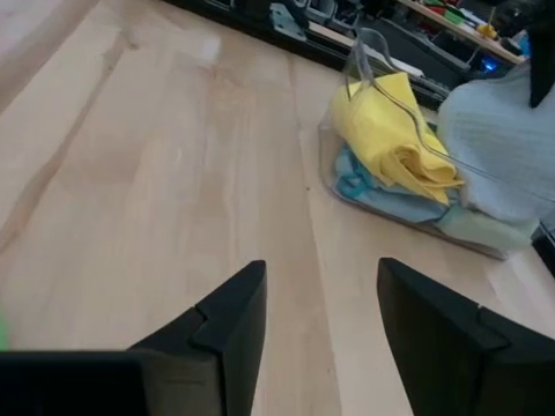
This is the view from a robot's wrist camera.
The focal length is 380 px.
Q1. Give the straight-line distance between the light blue towel @ (359, 183) and the tool tip.
A1. 0.239 metres

